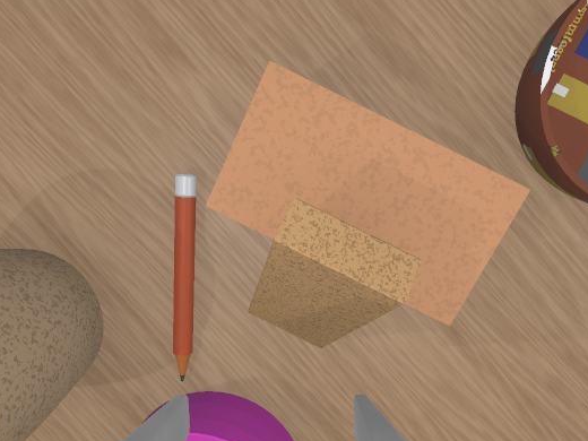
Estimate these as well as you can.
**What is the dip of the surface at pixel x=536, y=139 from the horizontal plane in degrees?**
88

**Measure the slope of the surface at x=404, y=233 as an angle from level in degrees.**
0

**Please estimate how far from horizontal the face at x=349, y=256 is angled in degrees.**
31

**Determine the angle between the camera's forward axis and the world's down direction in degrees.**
6

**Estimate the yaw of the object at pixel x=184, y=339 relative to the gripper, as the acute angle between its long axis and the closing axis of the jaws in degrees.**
86

